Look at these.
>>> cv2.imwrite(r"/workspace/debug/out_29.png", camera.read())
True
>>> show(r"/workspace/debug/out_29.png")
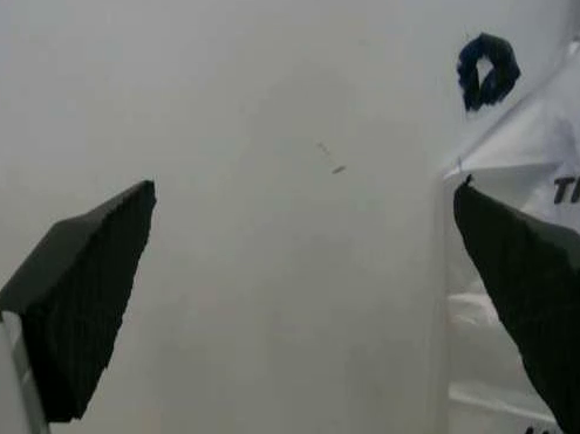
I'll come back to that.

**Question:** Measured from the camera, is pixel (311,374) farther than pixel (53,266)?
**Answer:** yes

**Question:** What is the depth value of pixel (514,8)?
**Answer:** 0.351m

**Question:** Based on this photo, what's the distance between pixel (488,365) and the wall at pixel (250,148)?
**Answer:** 0.256m

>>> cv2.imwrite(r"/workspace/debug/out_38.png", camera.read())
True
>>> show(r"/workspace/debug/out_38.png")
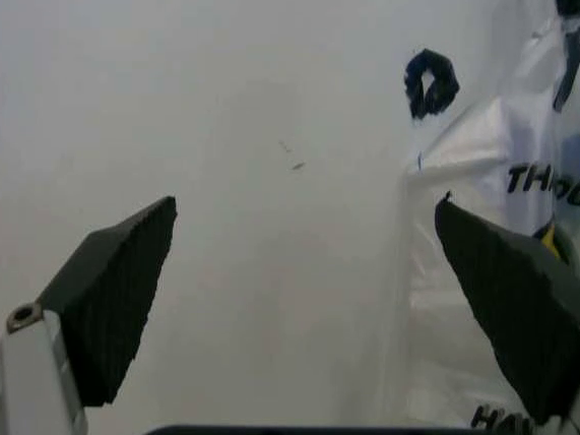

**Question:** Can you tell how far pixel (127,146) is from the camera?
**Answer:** 0.292m

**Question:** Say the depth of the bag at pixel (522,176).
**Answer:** 0.313m

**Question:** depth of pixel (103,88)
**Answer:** 0.281m

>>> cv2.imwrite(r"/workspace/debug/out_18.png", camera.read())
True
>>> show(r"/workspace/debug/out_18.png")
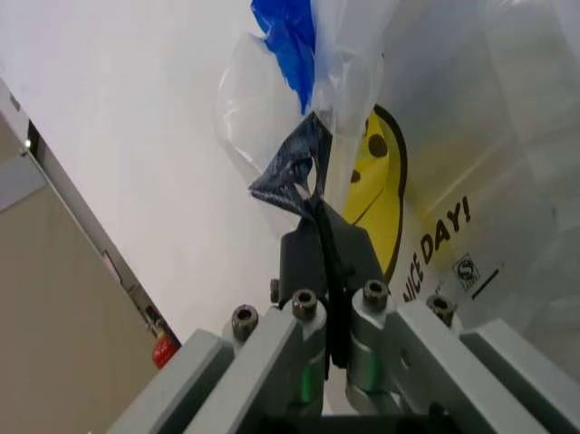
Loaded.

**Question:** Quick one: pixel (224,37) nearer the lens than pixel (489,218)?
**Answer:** no

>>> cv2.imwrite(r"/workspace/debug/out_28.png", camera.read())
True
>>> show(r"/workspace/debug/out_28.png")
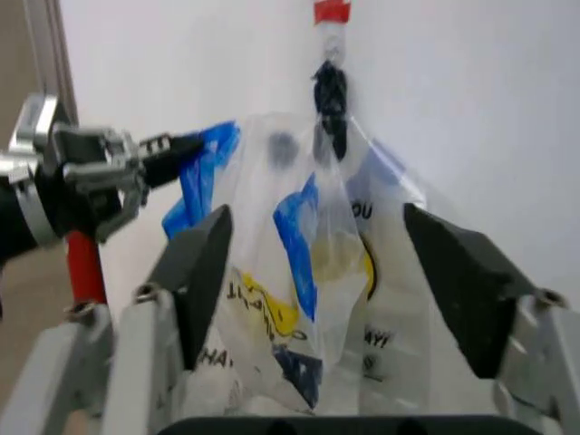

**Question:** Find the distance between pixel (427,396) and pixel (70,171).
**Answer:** 0.508m

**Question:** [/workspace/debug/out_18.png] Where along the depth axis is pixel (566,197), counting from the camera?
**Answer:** 0.291m

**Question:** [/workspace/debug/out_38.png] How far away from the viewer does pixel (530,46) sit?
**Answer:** 0.352m

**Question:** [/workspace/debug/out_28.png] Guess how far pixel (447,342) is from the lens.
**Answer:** 0.440m

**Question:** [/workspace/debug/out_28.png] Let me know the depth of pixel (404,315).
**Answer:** 0.444m

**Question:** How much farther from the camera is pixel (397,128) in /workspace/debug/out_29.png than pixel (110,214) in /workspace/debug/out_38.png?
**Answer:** 0.053m

